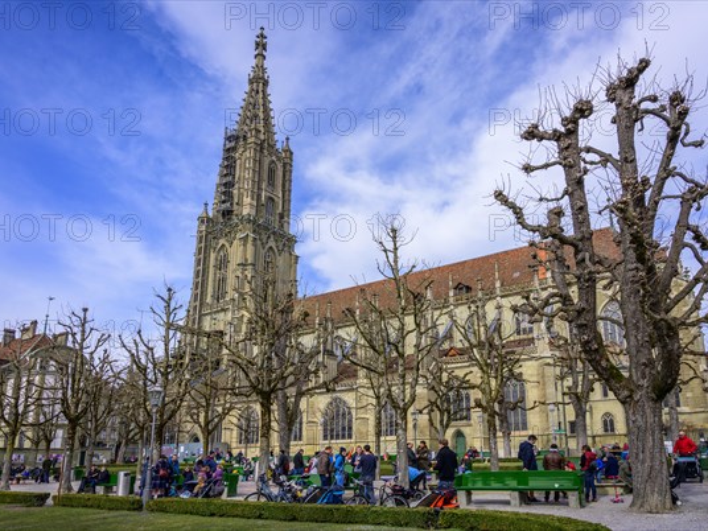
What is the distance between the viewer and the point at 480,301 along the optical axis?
32.2 meters

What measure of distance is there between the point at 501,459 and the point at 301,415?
70.9 feet

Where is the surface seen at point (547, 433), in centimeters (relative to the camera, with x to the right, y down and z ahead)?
(1268, 1104, 3838)

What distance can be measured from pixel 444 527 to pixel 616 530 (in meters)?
3.15

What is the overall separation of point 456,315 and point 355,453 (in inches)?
986

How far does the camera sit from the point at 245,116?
73435 millimetres

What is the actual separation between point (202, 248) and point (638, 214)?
61.5m

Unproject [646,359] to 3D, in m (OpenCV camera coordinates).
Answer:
(6.80, 2.19, 13.60)

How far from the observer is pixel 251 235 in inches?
2501

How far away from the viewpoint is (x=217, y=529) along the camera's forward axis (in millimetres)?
12148

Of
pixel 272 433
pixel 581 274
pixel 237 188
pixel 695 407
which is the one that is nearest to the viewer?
pixel 581 274

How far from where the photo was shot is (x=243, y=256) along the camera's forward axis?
62779 mm

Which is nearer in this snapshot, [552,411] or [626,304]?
[626,304]

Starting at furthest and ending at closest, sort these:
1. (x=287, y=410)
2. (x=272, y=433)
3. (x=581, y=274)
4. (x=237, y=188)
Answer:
(x=237, y=188), (x=272, y=433), (x=287, y=410), (x=581, y=274)

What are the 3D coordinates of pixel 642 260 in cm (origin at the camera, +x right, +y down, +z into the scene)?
(654, -10, 1327)

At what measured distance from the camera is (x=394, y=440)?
44345 mm

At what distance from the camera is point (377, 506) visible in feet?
41.5

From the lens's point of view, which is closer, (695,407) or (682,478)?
(682,478)

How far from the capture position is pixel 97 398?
3040 centimetres

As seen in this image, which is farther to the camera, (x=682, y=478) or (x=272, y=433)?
(x=272, y=433)

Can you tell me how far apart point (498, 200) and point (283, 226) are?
5634 cm

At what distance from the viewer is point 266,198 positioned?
2709 inches

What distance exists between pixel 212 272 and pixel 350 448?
29696 millimetres
